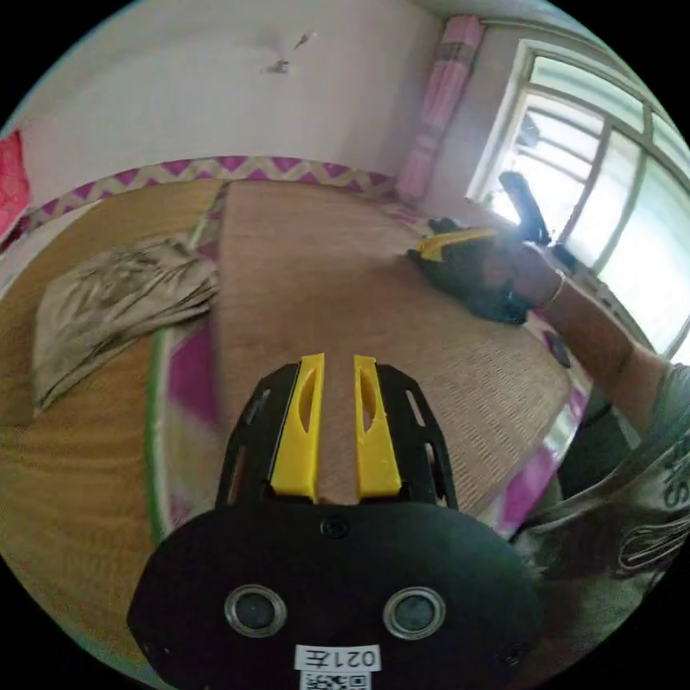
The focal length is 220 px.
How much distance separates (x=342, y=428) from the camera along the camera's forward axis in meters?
0.29

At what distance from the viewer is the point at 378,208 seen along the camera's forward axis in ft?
4.56

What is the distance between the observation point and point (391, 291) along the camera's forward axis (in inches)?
22.66

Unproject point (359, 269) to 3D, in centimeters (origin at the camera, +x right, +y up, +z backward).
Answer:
(4.3, 21.9, -63.1)

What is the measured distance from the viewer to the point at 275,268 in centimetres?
53.5

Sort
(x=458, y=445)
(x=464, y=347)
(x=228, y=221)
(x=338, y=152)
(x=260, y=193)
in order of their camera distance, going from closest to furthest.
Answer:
(x=458, y=445)
(x=464, y=347)
(x=228, y=221)
(x=260, y=193)
(x=338, y=152)

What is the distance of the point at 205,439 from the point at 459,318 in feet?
2.03

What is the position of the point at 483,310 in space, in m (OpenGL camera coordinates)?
(0.448, 0.113, -0.645)

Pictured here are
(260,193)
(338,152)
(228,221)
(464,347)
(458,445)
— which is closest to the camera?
(458,445)

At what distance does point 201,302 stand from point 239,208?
70.1 centimetres

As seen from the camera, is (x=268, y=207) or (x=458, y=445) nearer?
(x=458, y=445)

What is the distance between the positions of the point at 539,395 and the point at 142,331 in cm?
90.9

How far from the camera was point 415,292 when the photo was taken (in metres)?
0.61

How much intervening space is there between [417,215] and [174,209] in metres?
1.65

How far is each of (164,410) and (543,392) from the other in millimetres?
838

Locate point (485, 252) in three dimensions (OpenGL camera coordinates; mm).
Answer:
(428, 286, -580)

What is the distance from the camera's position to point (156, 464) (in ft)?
0.60

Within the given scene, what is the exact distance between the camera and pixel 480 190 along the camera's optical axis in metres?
1.36

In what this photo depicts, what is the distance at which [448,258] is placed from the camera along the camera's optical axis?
649 millimetres

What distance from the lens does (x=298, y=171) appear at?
1.55 meters

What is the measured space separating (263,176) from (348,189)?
0.74 meters

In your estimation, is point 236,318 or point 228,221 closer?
point 236,318

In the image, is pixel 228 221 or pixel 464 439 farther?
pixel 228 221
